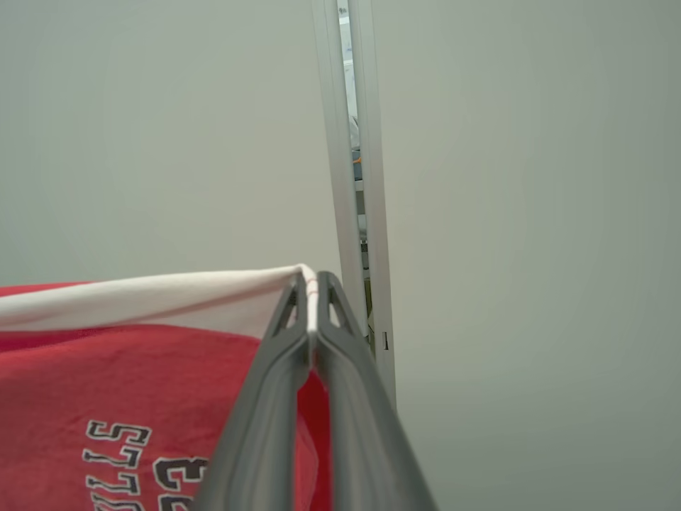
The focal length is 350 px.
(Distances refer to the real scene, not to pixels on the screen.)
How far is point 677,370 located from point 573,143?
1.295 ft

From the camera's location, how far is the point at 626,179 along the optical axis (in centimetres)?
52.5

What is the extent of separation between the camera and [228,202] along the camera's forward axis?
0.602 m

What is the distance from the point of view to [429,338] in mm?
618

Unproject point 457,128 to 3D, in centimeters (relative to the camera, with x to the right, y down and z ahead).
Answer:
(17.0, -18.7, 53.5)

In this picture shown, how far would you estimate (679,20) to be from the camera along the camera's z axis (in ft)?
1.564

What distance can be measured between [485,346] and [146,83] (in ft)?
2.387

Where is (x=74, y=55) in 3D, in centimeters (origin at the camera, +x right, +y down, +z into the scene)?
(-47.2, -35.9, 55.8)

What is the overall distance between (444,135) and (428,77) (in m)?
0.086

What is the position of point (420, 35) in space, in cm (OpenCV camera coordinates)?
(11.4, -31.7, 51.3)

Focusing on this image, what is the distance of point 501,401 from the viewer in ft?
2.075

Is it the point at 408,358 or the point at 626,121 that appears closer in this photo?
the point at 626,121

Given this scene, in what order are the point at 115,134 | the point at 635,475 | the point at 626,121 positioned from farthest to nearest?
the point at 635,475, the point at 115,134, the point at 626,121

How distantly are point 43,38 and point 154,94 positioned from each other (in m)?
0.243

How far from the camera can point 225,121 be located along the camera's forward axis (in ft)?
1.868

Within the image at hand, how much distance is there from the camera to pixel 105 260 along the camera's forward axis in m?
0.652

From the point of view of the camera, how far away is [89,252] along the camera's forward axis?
0.650 m

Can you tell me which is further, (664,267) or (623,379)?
(623,379)

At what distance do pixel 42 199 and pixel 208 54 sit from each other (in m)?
0.448

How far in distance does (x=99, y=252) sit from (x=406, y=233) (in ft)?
1.934

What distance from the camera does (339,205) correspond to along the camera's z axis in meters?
0.585

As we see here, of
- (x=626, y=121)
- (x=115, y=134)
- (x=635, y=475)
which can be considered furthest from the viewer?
(x=635, y=475)
